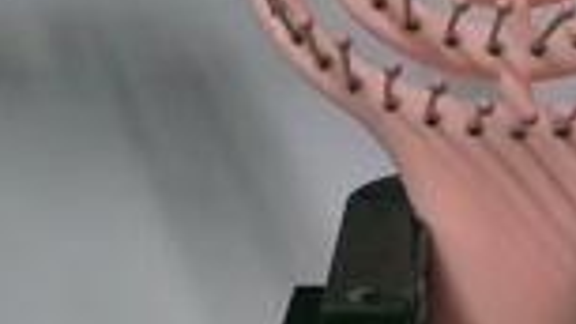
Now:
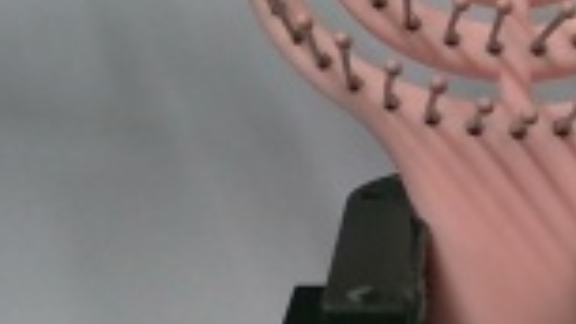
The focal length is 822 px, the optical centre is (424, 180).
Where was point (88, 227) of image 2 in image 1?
[114, 238]
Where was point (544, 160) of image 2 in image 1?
moved
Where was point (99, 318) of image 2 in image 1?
[125, 312]
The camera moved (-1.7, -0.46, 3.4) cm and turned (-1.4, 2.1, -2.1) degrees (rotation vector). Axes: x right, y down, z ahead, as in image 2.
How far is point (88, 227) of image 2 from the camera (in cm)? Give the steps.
Same point in image 1: (114, 238)
Lens distortion: small
Corrected for the turn = (114, 238) rotated by (1.4, -2.1, 2.1) degrees = (78, 206)
Parallax in y = 206 - 227 = -21 px
Pixels from centre = 206 - 180 = 26 px
Depth = (focal length * move down - pixels from centre * move ahead) / parallax = (822 * (-0.46) - 26 * 3.4) / (-21) = (-378.12 - 88.4) / (-21) = -466.52 / (-21) = 22.2 cm
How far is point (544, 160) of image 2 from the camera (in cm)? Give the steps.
Same point in image 1: it moved, so can't triangulate
Depth: about 7.9 cm
